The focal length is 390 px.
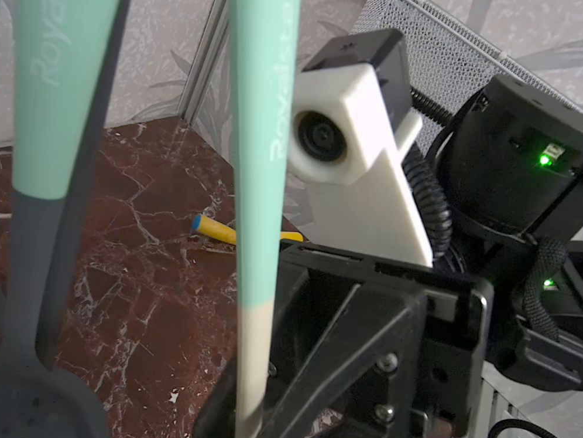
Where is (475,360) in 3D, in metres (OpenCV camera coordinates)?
(0.067, 0.050, 0.152)

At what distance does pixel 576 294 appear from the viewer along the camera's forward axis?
0.762ft

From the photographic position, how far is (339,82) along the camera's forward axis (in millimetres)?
130

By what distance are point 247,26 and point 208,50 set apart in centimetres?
77.4

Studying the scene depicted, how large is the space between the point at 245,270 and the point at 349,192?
2.86 inches

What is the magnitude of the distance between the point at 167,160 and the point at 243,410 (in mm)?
619

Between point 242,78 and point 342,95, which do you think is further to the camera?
point 342,95

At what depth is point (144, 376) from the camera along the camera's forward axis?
1.307ft

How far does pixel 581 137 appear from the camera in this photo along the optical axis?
0.18 metres

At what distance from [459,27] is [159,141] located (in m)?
0.49

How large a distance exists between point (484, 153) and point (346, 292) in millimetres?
94

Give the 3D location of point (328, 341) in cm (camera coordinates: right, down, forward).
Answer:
(1.2, 4.0, 13.7)

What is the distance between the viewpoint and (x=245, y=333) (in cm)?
11.1

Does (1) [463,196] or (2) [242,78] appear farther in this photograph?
(1) [463,196]

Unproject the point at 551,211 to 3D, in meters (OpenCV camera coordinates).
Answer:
(0.124, -0.002, 0.209)

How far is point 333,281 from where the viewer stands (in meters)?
0.17

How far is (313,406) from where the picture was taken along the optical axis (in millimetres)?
122

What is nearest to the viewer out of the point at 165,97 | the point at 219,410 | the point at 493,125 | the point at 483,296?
the point at 219,410

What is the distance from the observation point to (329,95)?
0.13 m

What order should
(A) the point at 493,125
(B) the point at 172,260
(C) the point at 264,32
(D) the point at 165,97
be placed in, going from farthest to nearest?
(D) the point at 165,97 → (B) the point at 172,260 → (A) the point at 493,125 → (C) the point at 264,32

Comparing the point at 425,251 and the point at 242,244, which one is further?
the point at 425,251

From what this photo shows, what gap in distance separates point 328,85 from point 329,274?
2.78 inches

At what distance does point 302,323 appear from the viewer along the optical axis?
0.550 feet
